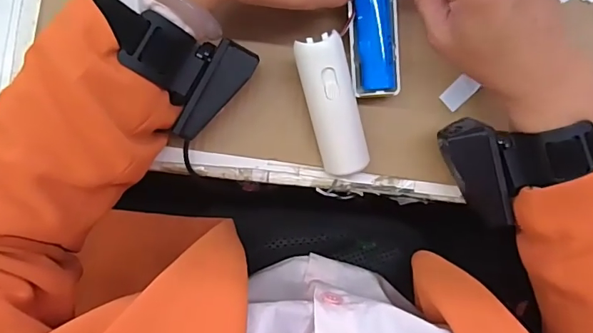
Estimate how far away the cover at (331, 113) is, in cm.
30.8
